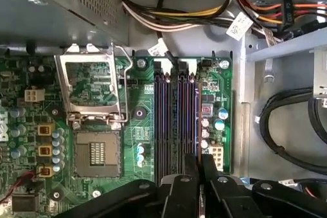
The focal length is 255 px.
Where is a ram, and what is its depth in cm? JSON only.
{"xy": [197, 134], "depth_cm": 21.9}
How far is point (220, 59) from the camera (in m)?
0.222
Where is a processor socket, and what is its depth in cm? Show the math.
Position in the image: (94, 154)
Edge pixels: (75, 154), (120, 154)
Size in pixels = 120 - 75 = 45 px
Real size ≈ 4.0 cm
Depth = focal length * real size / size in pixels = 255 * 4.0 / 45 = 22.7 cm
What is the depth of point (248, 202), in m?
0.093
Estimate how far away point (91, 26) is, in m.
0.138
